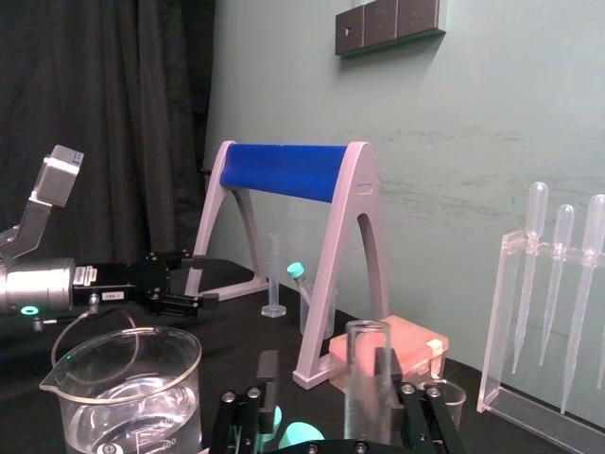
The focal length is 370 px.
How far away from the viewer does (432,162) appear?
0.753 m

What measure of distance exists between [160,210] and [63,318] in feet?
1.813

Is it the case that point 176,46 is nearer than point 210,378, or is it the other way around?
point 210,378

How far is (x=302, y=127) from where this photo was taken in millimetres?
1025

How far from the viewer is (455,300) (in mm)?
753

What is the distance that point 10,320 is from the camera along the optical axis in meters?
0.562

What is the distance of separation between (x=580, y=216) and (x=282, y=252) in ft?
2.582

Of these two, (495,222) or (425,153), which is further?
(425,153)

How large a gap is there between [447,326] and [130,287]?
626mm

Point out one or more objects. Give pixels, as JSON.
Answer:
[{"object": "test tube", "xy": [367, 375]}]

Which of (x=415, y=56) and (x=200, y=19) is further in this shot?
(x=200, y=19)

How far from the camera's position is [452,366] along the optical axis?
0.466 metres

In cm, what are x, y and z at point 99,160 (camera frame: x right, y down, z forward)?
(-57.4, -20.2, 102.7)

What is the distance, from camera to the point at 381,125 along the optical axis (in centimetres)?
83.4

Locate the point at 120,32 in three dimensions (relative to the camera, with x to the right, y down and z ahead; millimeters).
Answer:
(-479, -517, 950)

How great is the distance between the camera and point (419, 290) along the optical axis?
815 mm

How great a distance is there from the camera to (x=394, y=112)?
0.804m

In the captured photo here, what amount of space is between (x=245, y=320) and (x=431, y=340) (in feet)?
0.947
